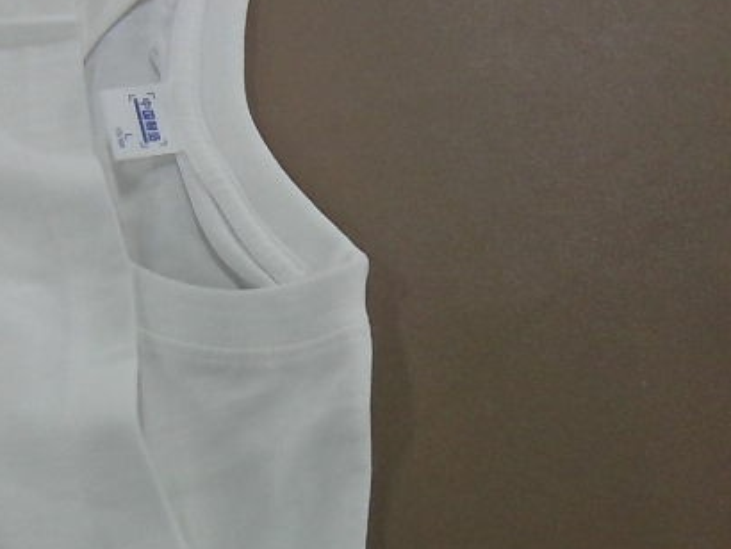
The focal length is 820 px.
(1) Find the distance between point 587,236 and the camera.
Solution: It's about 269 mm away.
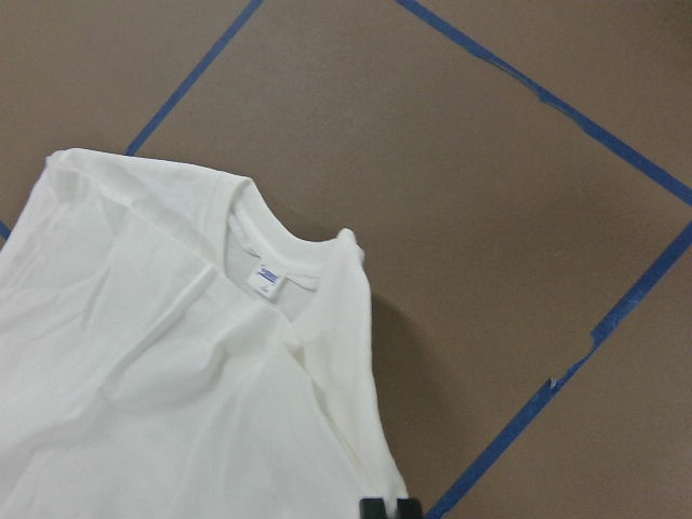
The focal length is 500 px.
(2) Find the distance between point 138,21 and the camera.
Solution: It's about 480 mm away.
